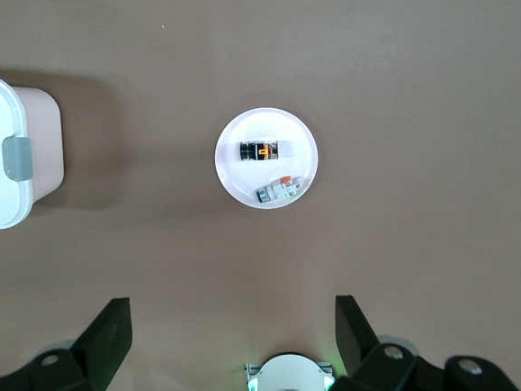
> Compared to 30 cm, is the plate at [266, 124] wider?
no
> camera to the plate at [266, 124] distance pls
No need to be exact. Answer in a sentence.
The z-distance from the camera to the plate at [266, 124] is 62 cm.
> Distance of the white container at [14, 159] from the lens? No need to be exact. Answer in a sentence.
In camera coordinates, the white container at [14, 159] has a depth of 51 cm.
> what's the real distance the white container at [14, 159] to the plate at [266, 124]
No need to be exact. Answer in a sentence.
The vector from the white container at [14, 159] to the plate at [266, 124] has a length of 40 cm.
